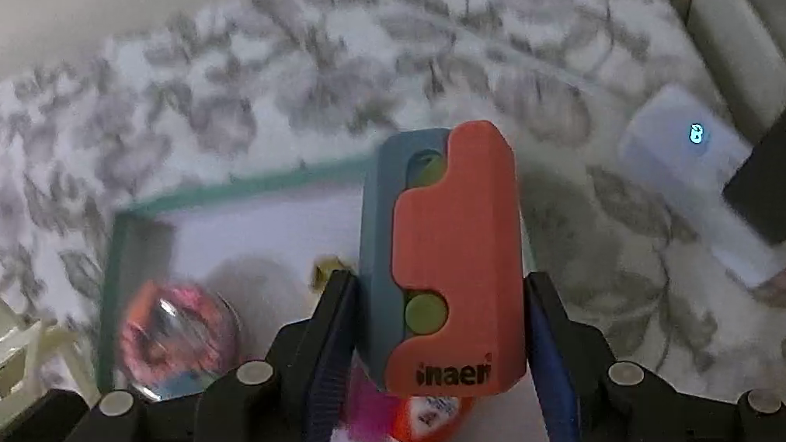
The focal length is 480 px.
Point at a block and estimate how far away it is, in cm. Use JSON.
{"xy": [446, 263], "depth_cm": 10.9}
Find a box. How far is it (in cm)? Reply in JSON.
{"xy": [116, 263], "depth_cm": 22.7}
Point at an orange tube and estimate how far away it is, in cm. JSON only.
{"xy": [430, 422], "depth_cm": 17.4}
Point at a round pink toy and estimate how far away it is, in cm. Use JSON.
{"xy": [182, 329], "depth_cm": 20.2}
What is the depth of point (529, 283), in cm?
11.1
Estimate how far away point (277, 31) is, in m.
0.341
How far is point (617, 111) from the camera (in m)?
0.271
